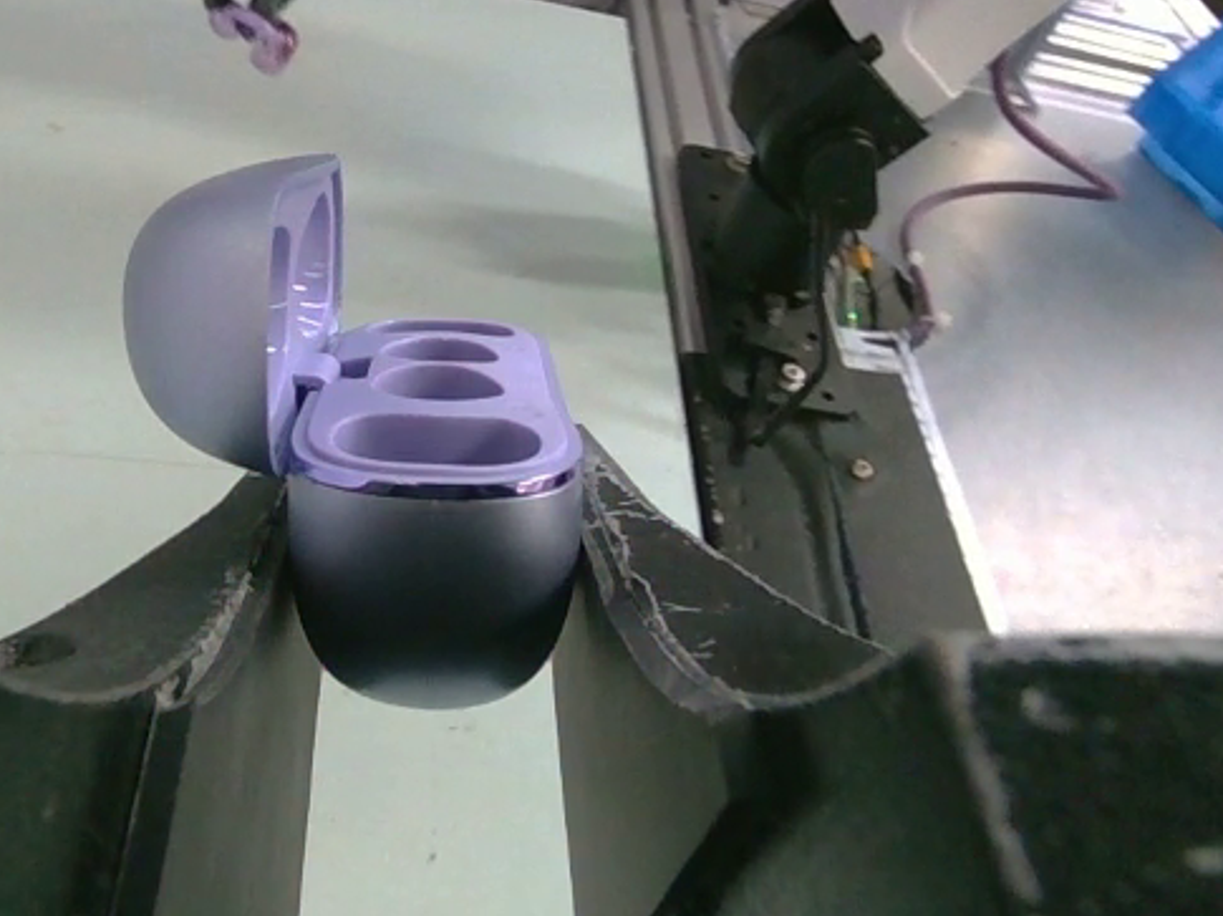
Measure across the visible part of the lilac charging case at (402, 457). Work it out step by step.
Real size ≈ 5.5 cm
Opposite edges: (214, 177), (541, 665)
Size in the image = √((541 − 214)² + (665 − 177)²) = 587 px
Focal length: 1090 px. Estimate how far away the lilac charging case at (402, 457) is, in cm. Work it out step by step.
Depth = focal length × real size ÷ size in the image = 1090 × 5.5 ÷ 587 = 10.2 cm
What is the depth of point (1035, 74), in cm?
84.0
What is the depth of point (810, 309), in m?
0.567
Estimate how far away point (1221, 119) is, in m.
0.722
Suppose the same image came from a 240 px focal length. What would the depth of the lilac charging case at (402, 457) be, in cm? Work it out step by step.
Depth = focal length × real size ÷ size in the image = 240 × 5.5 ÷ 587 = 2.2 cm
